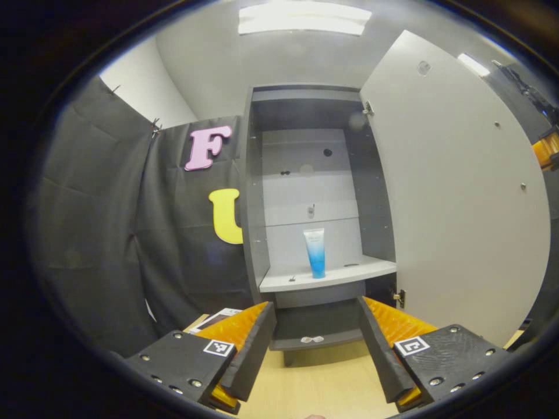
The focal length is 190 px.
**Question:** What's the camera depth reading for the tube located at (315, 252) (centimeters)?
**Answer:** 44.2 centimetres

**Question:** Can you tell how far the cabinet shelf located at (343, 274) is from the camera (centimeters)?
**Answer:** 41.6 centimetres

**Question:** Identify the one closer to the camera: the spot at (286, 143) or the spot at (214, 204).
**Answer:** the spot at (286, 143)

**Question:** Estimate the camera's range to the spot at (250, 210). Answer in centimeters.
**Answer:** 45.0 centimetres

